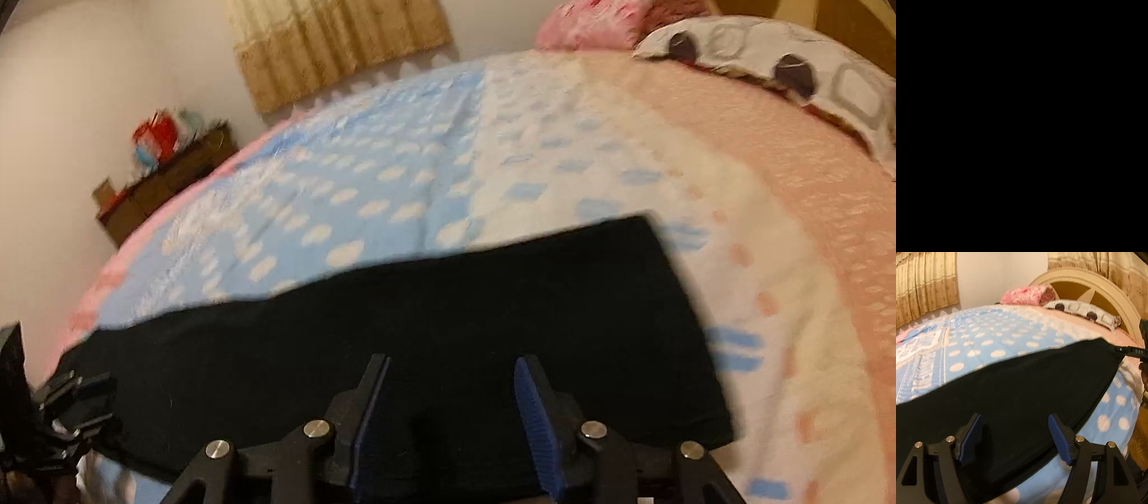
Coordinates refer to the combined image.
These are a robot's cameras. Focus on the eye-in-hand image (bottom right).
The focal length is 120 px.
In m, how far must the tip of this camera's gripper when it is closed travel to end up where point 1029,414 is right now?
0.017

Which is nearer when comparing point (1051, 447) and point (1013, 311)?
point (1051, 447)

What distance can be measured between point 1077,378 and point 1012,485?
7.24 inches

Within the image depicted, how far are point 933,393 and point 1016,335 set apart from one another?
265 millimetres

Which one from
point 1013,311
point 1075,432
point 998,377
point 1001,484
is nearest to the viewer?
point 1001,484

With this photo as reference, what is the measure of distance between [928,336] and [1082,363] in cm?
58.1

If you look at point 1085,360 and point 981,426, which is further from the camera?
point 1085,360

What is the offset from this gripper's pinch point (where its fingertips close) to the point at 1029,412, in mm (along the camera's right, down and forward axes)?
(17, -2, 5)

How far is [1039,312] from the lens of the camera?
2.263 ft

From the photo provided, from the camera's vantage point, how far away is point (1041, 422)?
12.5 cm

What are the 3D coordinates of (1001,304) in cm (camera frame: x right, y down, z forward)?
(-22.4, -85.7, 117.2)

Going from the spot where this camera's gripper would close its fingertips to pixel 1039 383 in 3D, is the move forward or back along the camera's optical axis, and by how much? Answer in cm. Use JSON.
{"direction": "forward", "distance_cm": 4.2}

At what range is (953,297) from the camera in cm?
142.8

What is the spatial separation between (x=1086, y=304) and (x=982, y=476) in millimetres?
1026

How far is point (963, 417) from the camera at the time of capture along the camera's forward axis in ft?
0.387

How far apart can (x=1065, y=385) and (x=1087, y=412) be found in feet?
0.179

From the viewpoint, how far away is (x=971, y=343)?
0.966 feet

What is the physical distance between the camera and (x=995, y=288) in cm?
177.2

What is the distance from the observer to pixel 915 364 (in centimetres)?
21.9

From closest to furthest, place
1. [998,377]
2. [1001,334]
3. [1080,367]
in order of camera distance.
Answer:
[998,377]
[1080,367]
[1001,334]

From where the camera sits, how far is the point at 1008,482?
0.264 feet

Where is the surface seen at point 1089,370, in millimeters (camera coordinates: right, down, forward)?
(134, -17, 209)

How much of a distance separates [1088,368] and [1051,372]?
0.092 meters

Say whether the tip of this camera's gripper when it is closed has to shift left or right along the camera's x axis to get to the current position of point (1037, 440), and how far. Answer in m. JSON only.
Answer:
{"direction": "right", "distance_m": 0.025}

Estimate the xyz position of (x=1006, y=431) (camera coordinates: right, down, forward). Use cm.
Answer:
(-1.6, 5.5, 11.3)

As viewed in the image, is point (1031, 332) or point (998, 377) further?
point (1031, 332)

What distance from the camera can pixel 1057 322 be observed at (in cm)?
51.6
